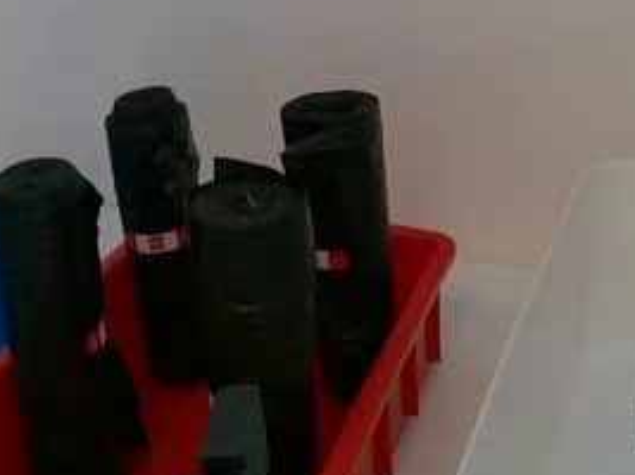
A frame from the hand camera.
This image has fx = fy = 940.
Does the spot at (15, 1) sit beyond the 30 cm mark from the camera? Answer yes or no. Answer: Yes.
